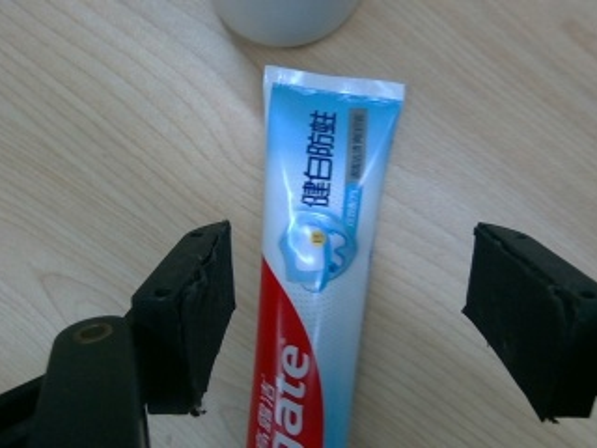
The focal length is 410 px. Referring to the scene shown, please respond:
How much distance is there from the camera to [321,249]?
148 millimetres

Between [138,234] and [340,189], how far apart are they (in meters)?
0.090

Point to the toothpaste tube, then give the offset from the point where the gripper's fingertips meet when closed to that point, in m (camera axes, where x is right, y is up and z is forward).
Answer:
(318, 271), offset (-0.007, -0.011, 0.035)

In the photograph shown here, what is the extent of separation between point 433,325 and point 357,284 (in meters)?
0.045

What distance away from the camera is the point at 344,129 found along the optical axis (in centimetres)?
16.1

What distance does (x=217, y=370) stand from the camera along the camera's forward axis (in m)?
0.177

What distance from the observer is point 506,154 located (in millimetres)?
169

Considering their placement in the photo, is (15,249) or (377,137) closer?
(377,137)

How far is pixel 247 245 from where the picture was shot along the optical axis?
0.176 metres

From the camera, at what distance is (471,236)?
0.170m

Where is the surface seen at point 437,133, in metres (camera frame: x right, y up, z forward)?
(0.060, 0.039, 0.171)

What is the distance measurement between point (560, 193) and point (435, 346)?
8.5 centimetres

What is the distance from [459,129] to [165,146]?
127 mm

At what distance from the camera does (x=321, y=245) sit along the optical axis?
0.486 feet

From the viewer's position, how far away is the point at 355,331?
0.506ft

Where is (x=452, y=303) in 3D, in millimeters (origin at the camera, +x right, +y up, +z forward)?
(66, -34, 170)
